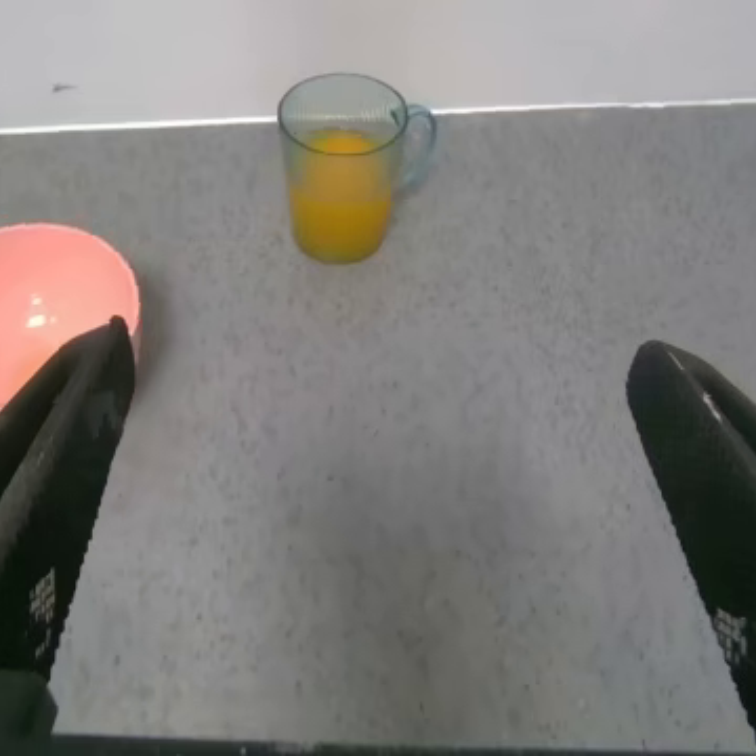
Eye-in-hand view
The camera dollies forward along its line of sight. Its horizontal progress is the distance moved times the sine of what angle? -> Approx. 33°.
